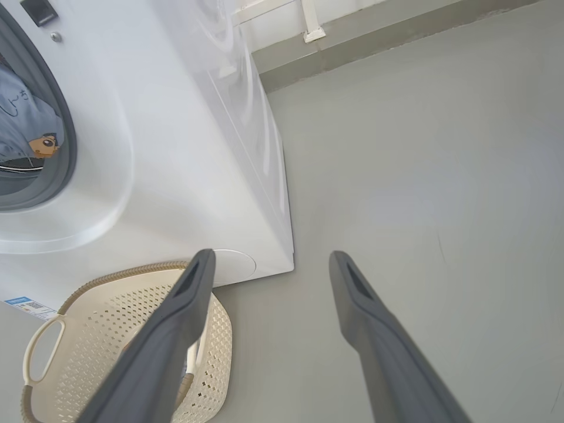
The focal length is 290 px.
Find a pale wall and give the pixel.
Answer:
(338, 7)

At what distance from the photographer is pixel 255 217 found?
38.3 cm

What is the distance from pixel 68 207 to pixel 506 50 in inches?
37.67

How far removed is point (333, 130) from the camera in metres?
0.708

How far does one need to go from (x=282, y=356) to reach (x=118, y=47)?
0.423 metres

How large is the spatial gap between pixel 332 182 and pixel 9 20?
0.522 metres

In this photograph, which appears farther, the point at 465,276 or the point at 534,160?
the point at 534,160

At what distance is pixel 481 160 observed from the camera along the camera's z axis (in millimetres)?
522

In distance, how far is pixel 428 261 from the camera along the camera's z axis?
443mm

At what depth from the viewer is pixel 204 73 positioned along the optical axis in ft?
0.906

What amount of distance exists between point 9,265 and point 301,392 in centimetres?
49.7

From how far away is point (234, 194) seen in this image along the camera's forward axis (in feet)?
1.146

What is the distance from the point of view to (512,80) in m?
0.617

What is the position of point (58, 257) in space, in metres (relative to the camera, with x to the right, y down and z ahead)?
(-0.348, 0.072, 0.417)

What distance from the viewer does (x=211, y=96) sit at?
0.286 meters

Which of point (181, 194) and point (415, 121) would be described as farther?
point (415, 121)

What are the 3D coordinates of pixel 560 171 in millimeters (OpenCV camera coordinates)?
(439, -63, 464)

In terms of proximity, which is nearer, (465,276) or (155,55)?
(155,55)

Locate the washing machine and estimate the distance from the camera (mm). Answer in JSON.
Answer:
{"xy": [168, 147], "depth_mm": 294}
